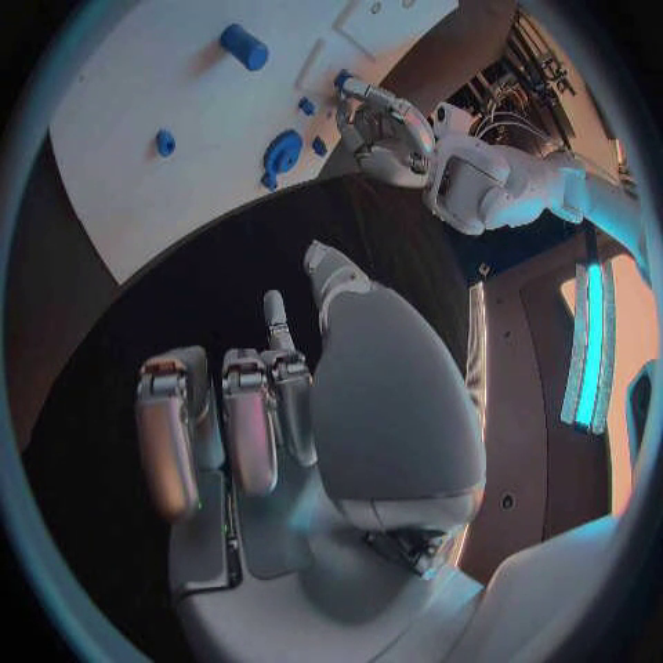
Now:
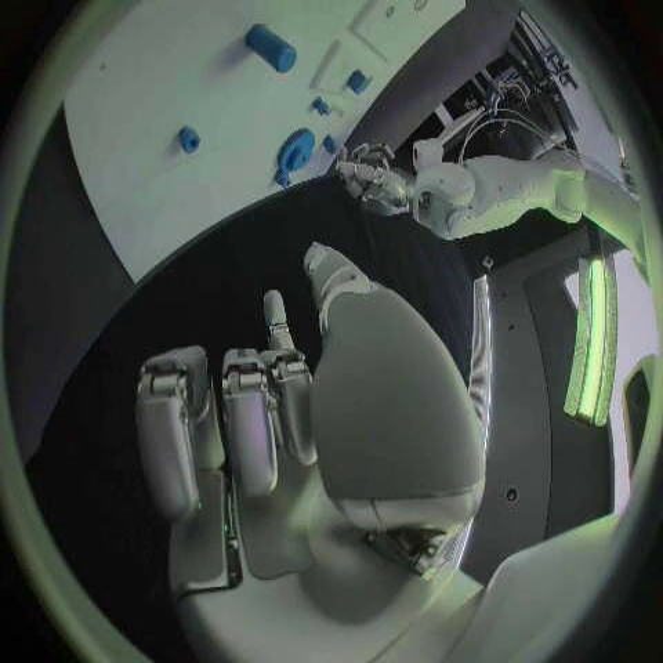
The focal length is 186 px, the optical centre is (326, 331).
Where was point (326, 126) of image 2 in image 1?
[314, 127]
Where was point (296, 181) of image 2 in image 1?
[284, 185]
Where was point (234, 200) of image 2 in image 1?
[220, 202]
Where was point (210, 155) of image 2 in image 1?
[190, 157]
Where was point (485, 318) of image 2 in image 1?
[481, 324]
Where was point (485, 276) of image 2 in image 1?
[481, 284]
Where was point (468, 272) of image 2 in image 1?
[464, 279]
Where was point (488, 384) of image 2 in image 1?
[484, 388]
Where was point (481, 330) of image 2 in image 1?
[477, 336]
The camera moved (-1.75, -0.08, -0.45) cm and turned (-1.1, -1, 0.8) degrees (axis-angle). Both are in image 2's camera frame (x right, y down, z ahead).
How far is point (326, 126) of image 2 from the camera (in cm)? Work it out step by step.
Same point in image 1: (314, 127)
Lens distortion: too large to triangulate
Estimated depth ≈ 21.4 cm
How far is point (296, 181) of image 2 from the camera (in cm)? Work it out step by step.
Same point in image 1: (284, 185)
Lens distortion: too large to triangulate
Estimated depth ≈ 29.9 cm
